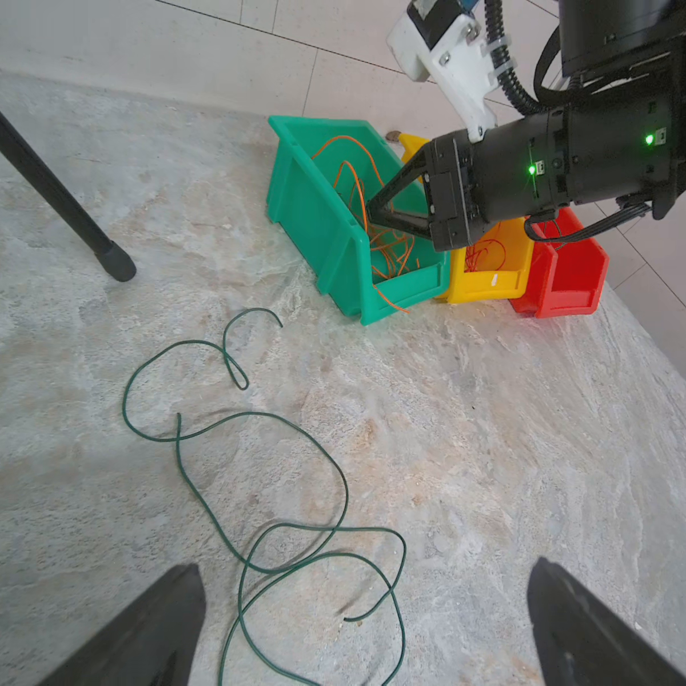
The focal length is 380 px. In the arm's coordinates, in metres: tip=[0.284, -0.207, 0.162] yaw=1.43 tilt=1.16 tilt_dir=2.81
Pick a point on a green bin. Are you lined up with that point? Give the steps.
Green bin: at (309, 210)
Where the gripper would land if lowered straight down: (256, 630)
Offset right in the image ≈ -0.014 m, ignoring height (the point only appears right of the landing spot because of the viewpoint)
Offset up in the image ≈ 0.280 m
Image right, in the arm's axes = (cos(yaw), sin(yaw)) = (cos(1.43), sin(1.43)) = (0.140, 0.990)
Image up, in the arm's axes = (-sin(yaw), cos(yaw)) = (-0.990, 0.140)
Move = offset right * image right + offset up * image up = -0.014 * (0.140, 0.990) + 0.280 * (-0.990, 0.140) = (-0.279, 0.025) m
Target = tip + move = (0.284, -0.207) + (-0.279, 0.025) = (0.005, -0.182) m
Distance to move = sqrt((-0.279)^2 + 0.025^2) = 0.280 m
Lined up (within 0.02 m)? 0.280 >= 0.02, so no
